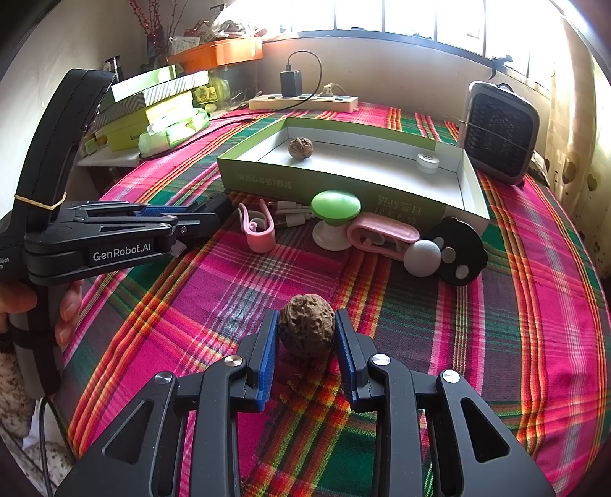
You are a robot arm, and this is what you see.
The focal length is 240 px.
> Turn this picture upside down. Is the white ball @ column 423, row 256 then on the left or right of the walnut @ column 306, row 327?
left
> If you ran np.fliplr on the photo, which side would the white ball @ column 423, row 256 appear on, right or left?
left
